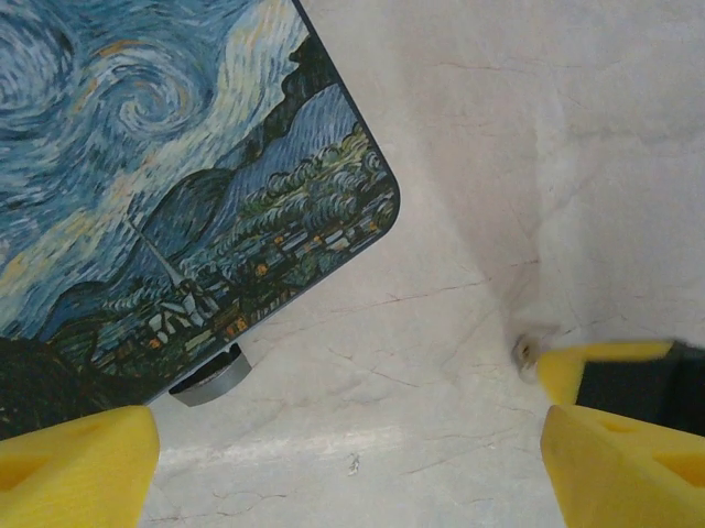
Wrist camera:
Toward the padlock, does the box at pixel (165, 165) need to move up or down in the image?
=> Down
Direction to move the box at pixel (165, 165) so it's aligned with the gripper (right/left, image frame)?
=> Right
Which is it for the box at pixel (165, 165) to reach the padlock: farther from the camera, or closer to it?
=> Farther
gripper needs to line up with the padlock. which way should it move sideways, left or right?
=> Left
